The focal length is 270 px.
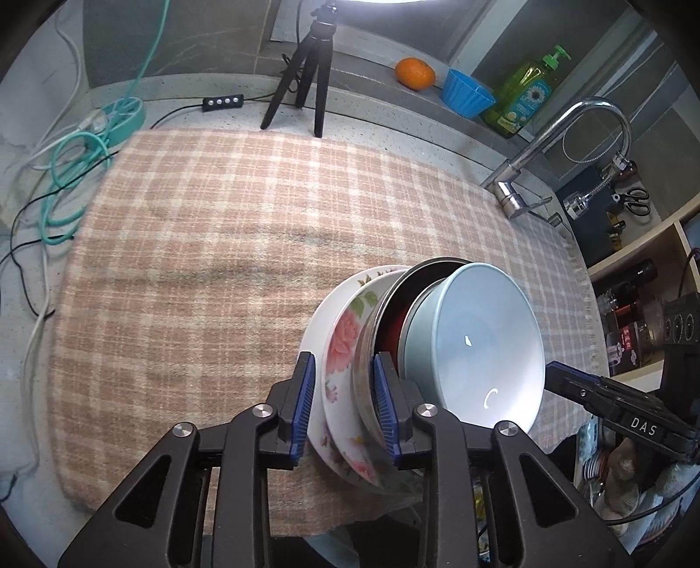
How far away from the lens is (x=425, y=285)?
152mm

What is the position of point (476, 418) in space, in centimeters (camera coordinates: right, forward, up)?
(7.4, 12.6, -7.3)

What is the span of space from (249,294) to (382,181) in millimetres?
217

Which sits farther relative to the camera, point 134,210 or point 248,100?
point 248,100

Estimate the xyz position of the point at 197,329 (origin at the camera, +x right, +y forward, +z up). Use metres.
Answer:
(-0.118, 0.191, -0.032)

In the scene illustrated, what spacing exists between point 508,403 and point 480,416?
2.4cm

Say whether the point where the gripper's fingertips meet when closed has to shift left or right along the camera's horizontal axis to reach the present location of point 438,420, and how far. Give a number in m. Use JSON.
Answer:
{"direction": "right", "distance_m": 0.028}

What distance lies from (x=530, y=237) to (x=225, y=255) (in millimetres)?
502

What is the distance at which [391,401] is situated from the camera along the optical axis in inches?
3.30

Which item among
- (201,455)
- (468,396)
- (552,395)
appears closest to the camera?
(201,455)

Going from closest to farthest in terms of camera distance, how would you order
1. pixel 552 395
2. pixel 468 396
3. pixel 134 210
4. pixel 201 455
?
pixel 201 455 → pixel 468 396 → pixel 134 210 → pixel 552 395

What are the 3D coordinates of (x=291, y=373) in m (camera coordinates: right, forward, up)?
(-0.042, 0.203, -0.067)

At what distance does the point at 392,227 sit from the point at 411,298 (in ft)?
0.551

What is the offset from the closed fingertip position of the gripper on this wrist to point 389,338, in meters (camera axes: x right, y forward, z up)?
(0.022, 0.001, 0.010)

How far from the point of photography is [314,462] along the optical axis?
18.0 centimetres

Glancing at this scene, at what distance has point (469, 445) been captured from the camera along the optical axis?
0.206 ft

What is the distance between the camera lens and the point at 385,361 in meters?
0.109

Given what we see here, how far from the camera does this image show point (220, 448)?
2.45 inches

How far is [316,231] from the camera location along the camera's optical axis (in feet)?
0.829

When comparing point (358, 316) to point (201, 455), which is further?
point (358, 316)

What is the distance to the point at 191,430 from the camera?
0.065 m

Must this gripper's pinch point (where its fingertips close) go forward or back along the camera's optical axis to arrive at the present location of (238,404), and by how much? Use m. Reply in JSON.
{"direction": "forward", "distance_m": 0.051}

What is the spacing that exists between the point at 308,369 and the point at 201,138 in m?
0.313

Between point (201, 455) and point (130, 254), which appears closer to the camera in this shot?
point (201, 455)

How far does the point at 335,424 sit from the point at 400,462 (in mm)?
97

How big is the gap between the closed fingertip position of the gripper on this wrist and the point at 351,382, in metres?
0.048

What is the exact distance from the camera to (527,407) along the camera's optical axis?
0.127 m
